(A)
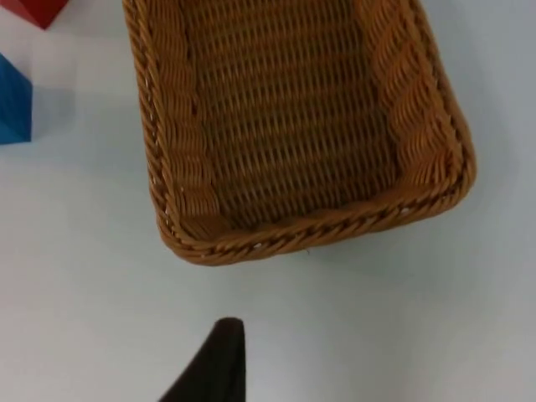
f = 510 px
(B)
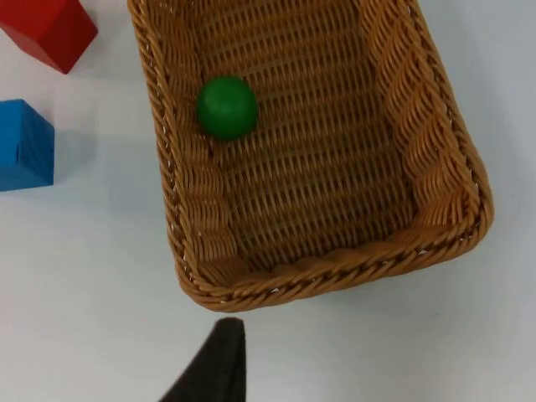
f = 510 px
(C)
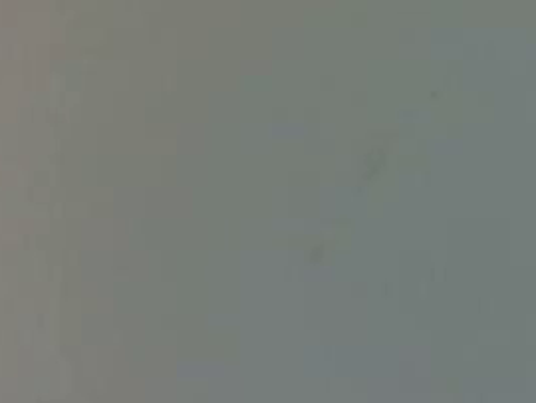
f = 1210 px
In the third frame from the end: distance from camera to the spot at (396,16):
33.8 centimeters
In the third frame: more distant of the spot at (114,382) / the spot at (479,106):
the spot at (479,106)
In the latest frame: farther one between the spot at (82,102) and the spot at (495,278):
the spot at (82,102)
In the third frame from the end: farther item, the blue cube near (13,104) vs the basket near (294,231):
the blue cube
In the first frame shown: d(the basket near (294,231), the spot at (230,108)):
12.6 centimeters
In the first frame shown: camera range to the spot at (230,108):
37.3 centimeters
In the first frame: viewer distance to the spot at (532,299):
34.2 centimeters
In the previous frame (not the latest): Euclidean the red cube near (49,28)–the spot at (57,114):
6.5 centimeters
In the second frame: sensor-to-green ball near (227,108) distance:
34.6 centimeters
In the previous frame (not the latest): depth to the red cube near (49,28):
38.0 centimeters
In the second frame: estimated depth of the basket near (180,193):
31.6 centimeters
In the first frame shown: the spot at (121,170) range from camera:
37.6 centimeters
